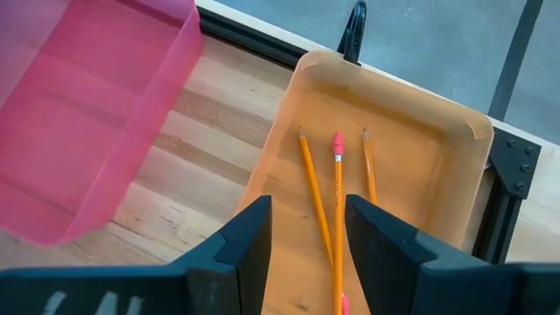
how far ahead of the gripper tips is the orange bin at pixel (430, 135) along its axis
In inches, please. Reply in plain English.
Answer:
The forward distance from the fingertips along the gripper's axis to the orange bin at pixel (430, 135) is 8.1 inches.
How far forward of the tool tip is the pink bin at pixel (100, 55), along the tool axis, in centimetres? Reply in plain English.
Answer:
Measured along the approach axis, the fingertips are short of the pink bin at pixel (100, 55) by 24.8 centimetres.
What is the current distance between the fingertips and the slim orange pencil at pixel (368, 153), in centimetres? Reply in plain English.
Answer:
The distance from the fingertips to the slim orange pencil at pixel (368, 153) is 21.6 centimetres.
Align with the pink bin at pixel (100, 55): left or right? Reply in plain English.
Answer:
Relative to my fingers, the pink bin at pixel (100, 55) is on my left.
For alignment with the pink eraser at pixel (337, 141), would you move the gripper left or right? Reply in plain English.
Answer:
To reach the pink eraser at pixel (337, 141), the hand has to go right.
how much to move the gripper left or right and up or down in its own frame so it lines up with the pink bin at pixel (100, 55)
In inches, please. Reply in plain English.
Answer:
The sideways and vertical offset from the gripper's axis to the pink bin at pixel (100, 55) is 8.9 inches left and 2.1 inches up.
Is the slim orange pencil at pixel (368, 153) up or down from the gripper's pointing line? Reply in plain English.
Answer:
In the tool frame, the vertical direction toward the slim orange pencil at pixel (368, 153) is down.
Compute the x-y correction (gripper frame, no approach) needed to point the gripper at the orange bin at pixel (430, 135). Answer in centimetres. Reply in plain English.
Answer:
To center the orange bin at pixel (430, 135) on the tool axis, the gripper moves 14.9 centimetres right and 3.0 centimetres down.
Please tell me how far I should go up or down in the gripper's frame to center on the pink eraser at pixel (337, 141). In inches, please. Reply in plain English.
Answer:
For the arm to point straight at the pink eraser at pixel (337, 141), its up/down shift in gripper coordinates is 1.4 inches down.
